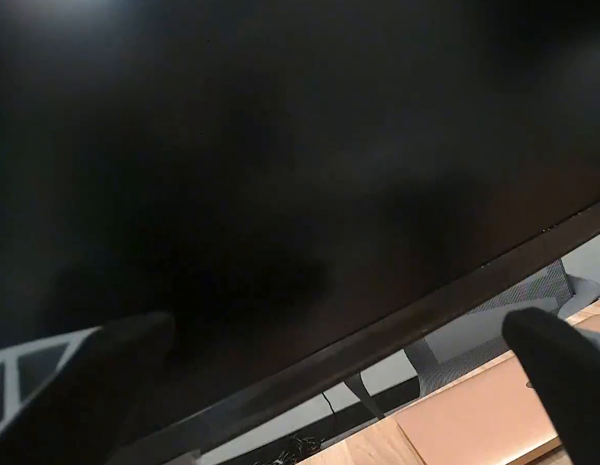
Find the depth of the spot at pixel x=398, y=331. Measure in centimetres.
18.6cm
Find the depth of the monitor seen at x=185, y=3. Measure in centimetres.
16.3cm
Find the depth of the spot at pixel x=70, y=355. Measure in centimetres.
8.6cm
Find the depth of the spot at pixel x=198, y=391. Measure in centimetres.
16.7cm
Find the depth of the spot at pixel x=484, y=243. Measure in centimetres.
19.6cm
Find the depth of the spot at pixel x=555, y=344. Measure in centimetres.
9.2cm
